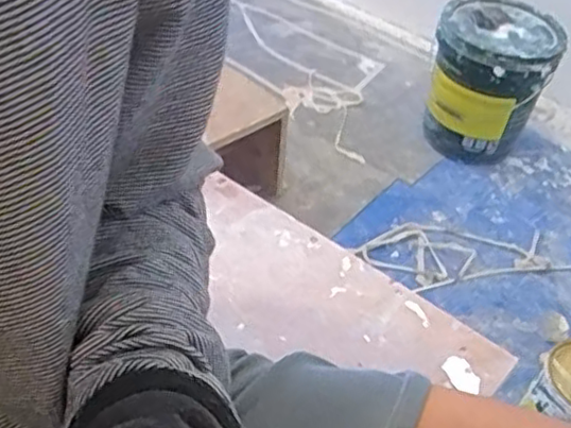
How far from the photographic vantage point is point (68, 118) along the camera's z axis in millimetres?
263

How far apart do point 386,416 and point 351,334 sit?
0.203m

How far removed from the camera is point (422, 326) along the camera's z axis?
0.634 m

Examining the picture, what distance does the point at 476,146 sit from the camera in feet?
5.535

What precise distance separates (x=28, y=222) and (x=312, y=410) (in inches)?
8.95

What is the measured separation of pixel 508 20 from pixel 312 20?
26.64 inches

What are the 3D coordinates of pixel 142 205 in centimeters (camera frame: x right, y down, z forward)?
(-7.0, -0.3, 35.3)

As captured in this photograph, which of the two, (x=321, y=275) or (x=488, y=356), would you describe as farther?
(x=321, y=275)

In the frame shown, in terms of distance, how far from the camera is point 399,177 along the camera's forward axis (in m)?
1.650

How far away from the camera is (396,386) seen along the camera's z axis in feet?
1.447

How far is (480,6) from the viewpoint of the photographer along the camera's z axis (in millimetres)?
1602

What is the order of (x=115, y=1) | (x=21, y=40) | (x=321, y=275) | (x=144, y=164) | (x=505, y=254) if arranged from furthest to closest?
1. (x=505, y=254)
2. (x=321, y=275)
3. (x=144, y=164)
4. (x=115, y=1)
5. (x=21, y=40)

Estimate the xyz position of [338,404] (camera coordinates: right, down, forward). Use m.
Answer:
(0.033, 0.118, 0.425)

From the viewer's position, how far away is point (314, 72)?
189.1 centimetres

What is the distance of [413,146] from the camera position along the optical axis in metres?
1.746

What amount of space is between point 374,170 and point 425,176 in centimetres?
12.7

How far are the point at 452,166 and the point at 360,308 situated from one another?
112.1 centimetres

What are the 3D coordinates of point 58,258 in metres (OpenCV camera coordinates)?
(-0.087, 0.018, 0.277)

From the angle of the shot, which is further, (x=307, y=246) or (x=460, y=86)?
(x=460, y=86)

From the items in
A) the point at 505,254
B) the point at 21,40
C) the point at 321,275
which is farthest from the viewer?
the point at 505,254

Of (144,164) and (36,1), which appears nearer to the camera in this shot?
(36,1)

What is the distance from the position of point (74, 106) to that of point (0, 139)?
0.030 m

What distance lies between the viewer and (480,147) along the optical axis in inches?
66.24
